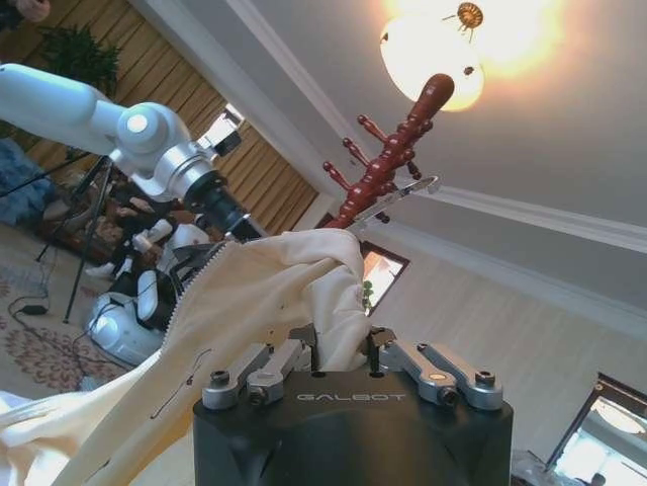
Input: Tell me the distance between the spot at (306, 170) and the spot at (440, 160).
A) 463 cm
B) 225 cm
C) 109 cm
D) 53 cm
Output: B) 225 cm
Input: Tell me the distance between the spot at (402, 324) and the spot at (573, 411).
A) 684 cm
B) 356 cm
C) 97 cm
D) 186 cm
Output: D) 186 cm
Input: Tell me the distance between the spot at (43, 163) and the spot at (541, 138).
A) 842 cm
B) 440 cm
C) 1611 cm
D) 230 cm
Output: B) 440 cm
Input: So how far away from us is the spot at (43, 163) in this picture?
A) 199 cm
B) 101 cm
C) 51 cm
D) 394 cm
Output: D) 394 cm
